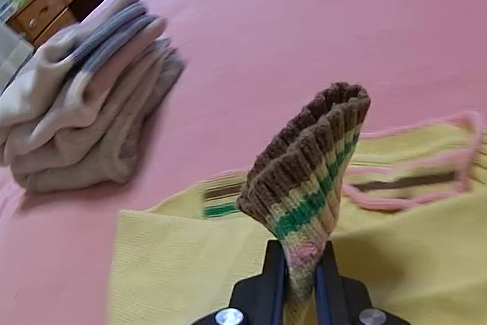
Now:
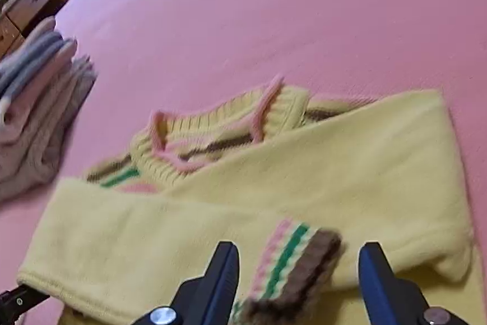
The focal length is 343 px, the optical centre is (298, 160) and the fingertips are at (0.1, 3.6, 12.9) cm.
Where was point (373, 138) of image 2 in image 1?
out of view
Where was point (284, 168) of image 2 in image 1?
out of view
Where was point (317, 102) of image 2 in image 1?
out of view
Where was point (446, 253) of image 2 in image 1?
out of view
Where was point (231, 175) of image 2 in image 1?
[442, 223]
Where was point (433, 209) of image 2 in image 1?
out of view
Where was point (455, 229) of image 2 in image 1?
out of view
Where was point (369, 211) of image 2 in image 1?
out of view
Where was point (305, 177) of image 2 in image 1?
out of view
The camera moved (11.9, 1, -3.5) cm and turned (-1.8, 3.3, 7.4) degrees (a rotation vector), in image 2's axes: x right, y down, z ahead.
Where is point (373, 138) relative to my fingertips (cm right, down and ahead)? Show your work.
Same point in image 1: out of view, so can't triangulate
Depth by eye ≈ 20.2 cm
Right of the camera = (x − centre x) × depth / focal length = (373 − 298) × 20.2 / 343 = 4.4 cm
Down from the camera = (y − centre y) × depth / focal length = (138 − 160) × 20.2 / 343 = -1.3 cm
Offset = (right, down, depth) − fingertips = (4.4, -1.3, 20.2) − (0.1, 3.6, 12.9) = (4.3, -4.9, 7.3) cm
Between the fingers? no
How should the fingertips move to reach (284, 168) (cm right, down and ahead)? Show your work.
Same point in image 1: out of view, so can't triangulate
Depth by eye ≈ 21.1 cm
Right of the camera = (x − centre x) × depth / focal length = (284 − 298) × 21.1 / 343 = -0.9 cm
Down from the camera = (y − centre y) × depth / focal length = (168 − 160) × 21.1 / 343 = 0.5 cm
Offset = (right, down, depth) − fingertips = (-0.9, 0.5, 21.1) − (0.1, 3.6, 12.9) = (-1.0, -3.1, 8.2) cm
Between the fingers? no
